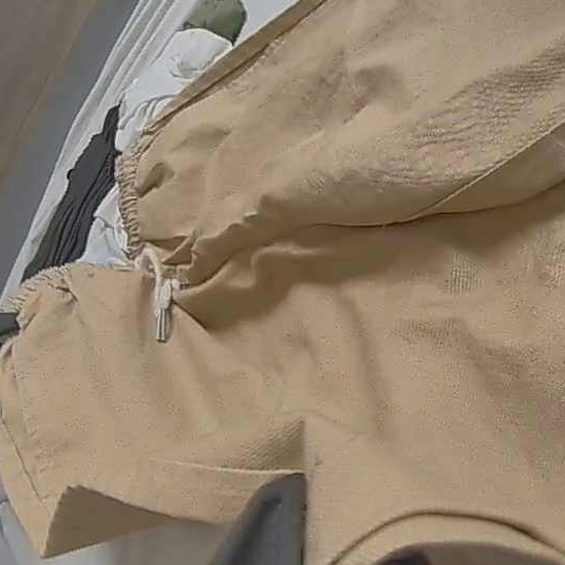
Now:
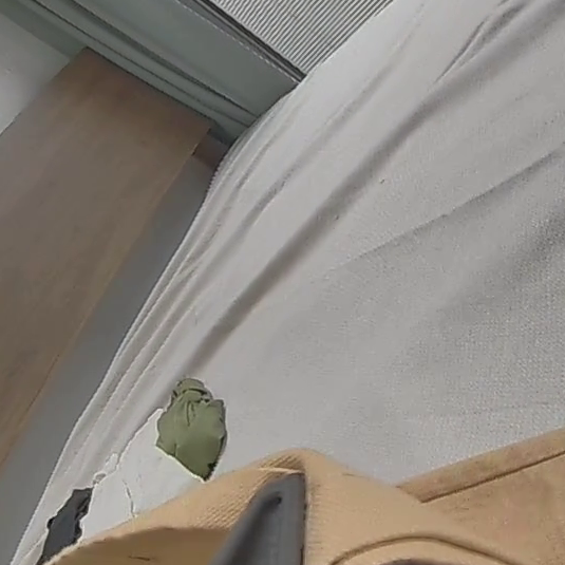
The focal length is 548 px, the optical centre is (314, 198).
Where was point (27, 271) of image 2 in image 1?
out of view
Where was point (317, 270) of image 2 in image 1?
out of view
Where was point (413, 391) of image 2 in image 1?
out of view
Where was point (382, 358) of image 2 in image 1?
out of view
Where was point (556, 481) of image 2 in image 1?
out of view
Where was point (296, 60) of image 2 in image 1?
out of view
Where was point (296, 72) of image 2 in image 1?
out of view
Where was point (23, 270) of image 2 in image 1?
out of view
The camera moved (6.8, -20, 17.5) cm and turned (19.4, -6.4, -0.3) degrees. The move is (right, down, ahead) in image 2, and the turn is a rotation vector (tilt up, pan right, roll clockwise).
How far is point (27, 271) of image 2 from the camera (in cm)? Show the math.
Match in image 1: out of view, so can't triangulate
Depth ≈ 102.8 cm
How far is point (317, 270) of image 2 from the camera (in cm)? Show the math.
Match in image 1: out of view, so can't triangulate
Depth ≈ 48.0 cm
